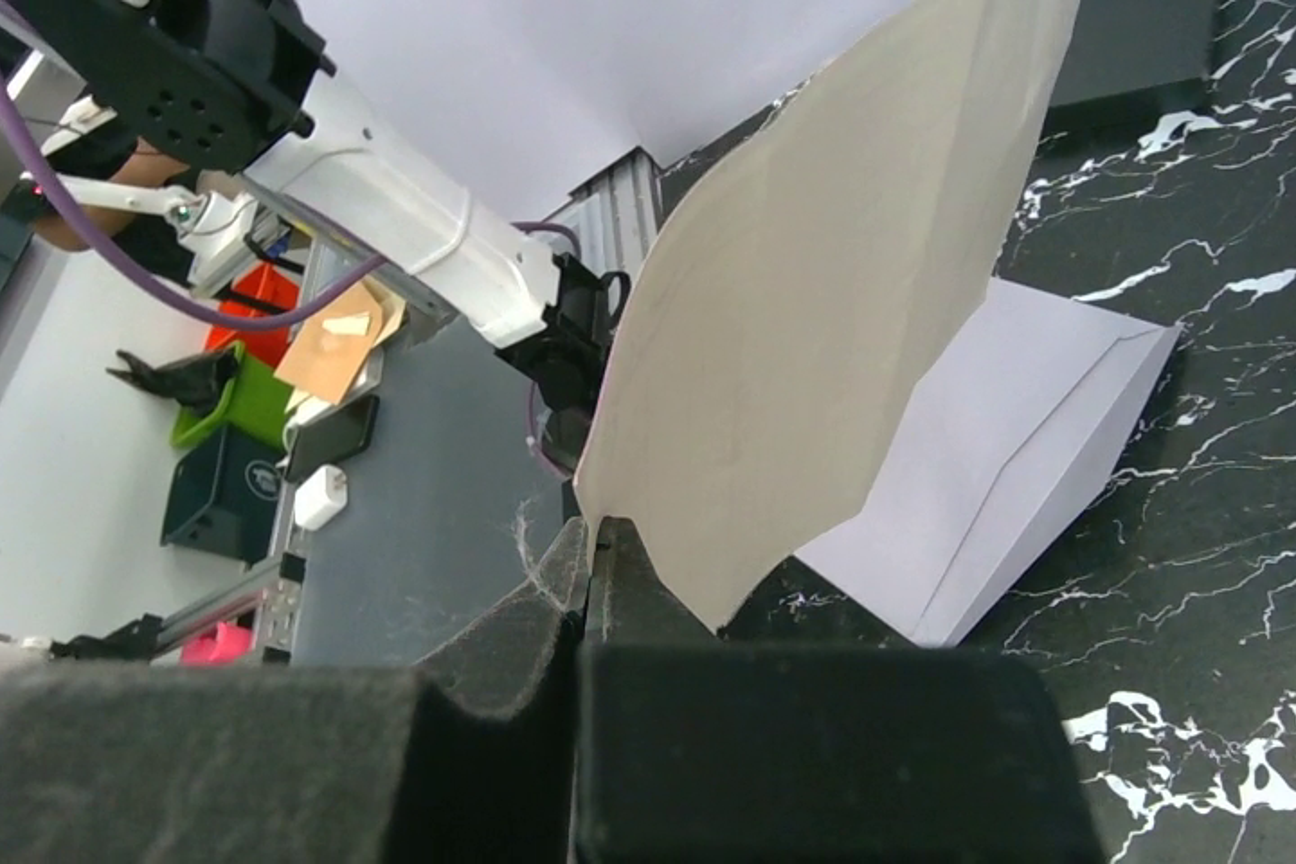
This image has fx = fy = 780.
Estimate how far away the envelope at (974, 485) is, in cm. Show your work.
Real span ~ 22.0 cm
Edge pixels: (880, 618), (1101, 309)
Span in pixels = sqrt((1101 - 880)**2 + (618 - 309)**2) = 380 px
Distance from the camera = focal length * real span / span in pixels = 780 * 22.0 / 380 = 45.2 cm
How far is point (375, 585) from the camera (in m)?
0.770
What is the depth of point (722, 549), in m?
0.188
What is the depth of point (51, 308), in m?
2.228
